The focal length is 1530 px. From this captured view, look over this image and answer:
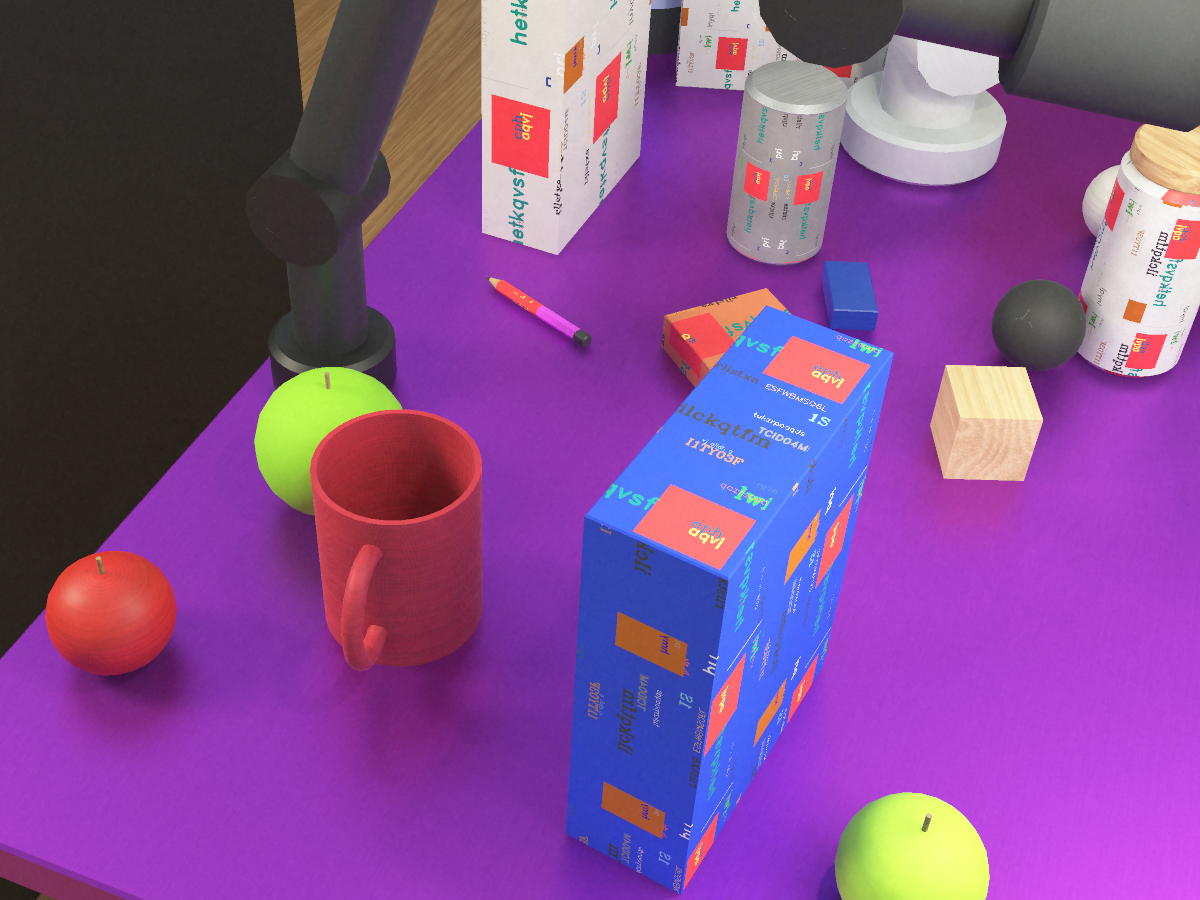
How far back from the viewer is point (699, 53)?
1194mm

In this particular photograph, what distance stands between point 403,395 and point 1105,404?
1.412 ft

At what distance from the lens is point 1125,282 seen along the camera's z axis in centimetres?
92.1

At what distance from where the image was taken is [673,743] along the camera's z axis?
61.4cm

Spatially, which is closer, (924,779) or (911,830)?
(911,830)

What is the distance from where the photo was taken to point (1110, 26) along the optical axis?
1.855 feet

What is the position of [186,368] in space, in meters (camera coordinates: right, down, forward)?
(-0.397, -0.078, 1.474)

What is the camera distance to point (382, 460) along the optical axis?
77.5 centimetres

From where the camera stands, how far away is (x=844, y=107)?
97.5 centimetres

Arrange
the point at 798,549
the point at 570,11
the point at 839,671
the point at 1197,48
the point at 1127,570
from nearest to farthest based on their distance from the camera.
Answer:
the point at 1197,48 → the point at 798,549 → the point at 839,671 → the point at 1127,570 → the point at 570,11

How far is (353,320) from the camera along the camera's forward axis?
34.68 inches

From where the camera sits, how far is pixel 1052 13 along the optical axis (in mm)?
566

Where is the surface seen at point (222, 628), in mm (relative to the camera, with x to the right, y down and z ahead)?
(-192, 91, 778)

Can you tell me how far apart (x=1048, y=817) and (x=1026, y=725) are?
0.176 ft

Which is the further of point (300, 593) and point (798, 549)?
point (300, 593)

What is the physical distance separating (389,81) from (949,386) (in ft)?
1.179

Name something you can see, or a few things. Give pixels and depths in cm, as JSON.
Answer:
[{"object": "pencil", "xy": [541, 312], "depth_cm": 97.6}, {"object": "can", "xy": [785, 161], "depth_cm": 98.0}]

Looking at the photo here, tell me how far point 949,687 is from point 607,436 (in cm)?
25.0
